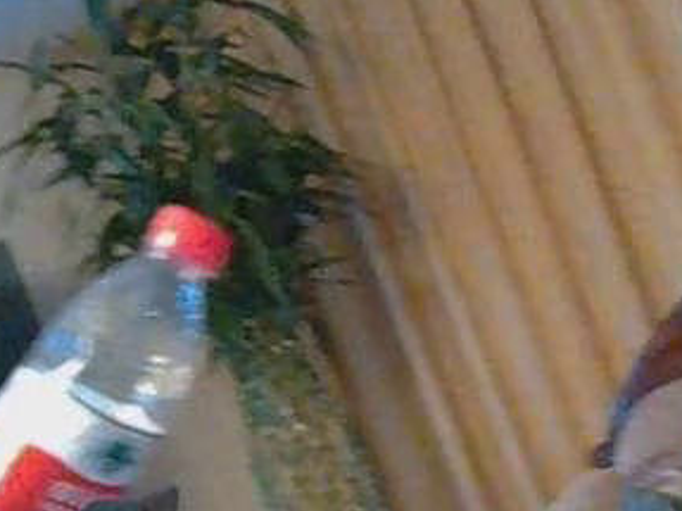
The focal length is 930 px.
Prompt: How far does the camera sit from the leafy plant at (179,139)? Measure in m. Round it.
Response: 2.2

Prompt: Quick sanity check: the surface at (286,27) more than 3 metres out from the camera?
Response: no

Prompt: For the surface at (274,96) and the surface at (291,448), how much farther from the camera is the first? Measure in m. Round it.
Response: 0.7

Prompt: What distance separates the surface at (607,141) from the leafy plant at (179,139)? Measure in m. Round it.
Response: 1.1

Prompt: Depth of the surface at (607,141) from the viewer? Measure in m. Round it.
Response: 2.4

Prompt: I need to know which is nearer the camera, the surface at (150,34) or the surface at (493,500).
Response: surface at (150,34)

